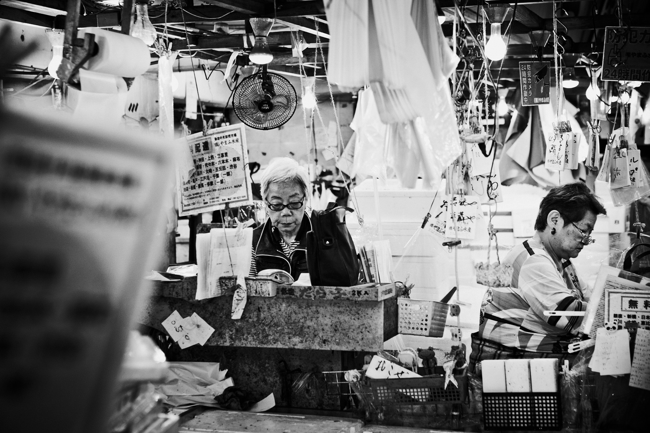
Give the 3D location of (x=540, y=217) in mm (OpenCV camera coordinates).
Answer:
(1541, 6, 4066)

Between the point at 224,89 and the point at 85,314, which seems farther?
the point at 224,89

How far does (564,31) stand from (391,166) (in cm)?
362

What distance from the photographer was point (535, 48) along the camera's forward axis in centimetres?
556

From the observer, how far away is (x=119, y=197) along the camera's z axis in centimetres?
105

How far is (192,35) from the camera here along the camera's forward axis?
6.51m

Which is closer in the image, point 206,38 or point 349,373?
point 349,373

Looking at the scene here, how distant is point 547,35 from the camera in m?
5.39

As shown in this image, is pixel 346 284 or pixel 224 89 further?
pixel 224 89

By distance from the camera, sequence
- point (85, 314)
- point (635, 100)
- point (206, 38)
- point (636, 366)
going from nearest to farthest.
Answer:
1. point (85, 314)
2. point (636, 366)
3. point (206, 38)
4. point (635, 100)

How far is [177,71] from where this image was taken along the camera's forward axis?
8.03 m

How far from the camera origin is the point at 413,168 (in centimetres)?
275

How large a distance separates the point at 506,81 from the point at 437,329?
6300 mm

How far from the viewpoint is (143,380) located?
1401mm

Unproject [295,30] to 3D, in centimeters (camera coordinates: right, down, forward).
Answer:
(-30, -189, 577)

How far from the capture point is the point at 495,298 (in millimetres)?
3938

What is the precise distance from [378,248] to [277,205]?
1.27 meters

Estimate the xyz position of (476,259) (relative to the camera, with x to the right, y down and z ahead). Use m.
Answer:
(2.49, 0.71, 9.36)

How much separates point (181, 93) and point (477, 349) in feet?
19.5

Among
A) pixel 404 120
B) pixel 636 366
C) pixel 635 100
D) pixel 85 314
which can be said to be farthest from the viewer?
pixel 635 100

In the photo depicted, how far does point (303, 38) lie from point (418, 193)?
9.41 feet

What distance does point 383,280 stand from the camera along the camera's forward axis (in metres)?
3.80

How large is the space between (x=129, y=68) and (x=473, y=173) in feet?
11.1
